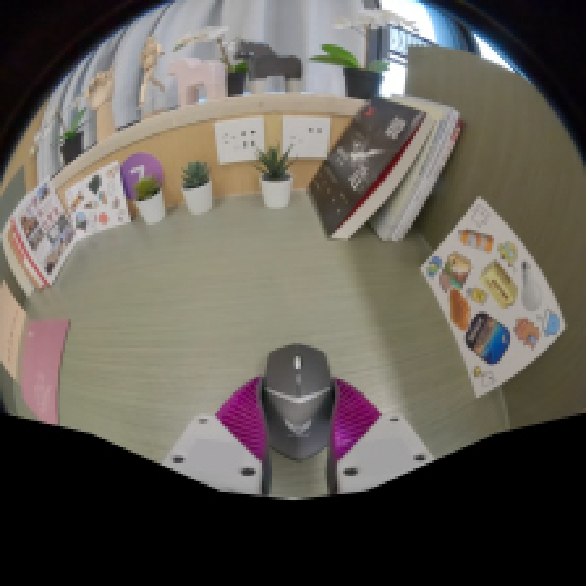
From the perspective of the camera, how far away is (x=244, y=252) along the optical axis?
0.323 m

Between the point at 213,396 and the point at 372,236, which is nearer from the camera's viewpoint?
the point at 213,396

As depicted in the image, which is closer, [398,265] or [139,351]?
[139,351]

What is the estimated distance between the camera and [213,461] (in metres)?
0.063

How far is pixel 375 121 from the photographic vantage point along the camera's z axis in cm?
26.9

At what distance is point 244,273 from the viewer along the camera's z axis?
297 mm

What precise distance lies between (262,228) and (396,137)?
0.822 ft

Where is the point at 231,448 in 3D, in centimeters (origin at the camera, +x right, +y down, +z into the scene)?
(-2.5, 6.2, 7.3)

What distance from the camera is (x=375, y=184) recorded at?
26.8cm

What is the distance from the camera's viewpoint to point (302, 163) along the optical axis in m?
0.403

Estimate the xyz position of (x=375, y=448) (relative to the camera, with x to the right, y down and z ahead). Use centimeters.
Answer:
(3.2, 6.2, 7.0)

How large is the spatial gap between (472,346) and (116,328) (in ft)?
1.505

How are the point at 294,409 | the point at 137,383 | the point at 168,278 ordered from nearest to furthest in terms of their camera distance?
the point at 294,409 < the point at 137,383 < the point at 168,278

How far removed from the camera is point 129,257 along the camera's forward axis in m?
0.322

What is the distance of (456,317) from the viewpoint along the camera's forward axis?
0.240m

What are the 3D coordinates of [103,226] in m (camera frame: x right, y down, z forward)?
(-0.455, -0.158, 0.382)

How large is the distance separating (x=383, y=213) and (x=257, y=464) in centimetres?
36.4

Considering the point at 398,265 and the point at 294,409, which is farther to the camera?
the point at 398,265

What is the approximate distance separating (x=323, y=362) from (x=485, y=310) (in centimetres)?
22.0

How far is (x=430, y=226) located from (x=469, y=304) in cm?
17.4

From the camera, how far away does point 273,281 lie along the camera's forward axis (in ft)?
0.950

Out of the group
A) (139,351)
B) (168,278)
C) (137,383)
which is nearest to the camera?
(137,383)

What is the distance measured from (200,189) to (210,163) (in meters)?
0.068
